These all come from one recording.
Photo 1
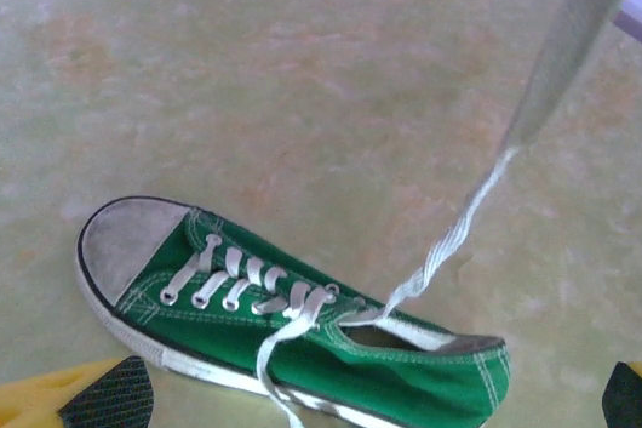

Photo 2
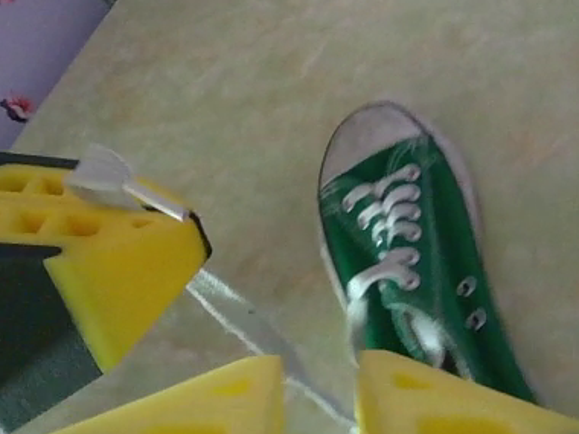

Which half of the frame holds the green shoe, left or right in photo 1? Left.
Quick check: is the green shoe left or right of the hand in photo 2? Right.
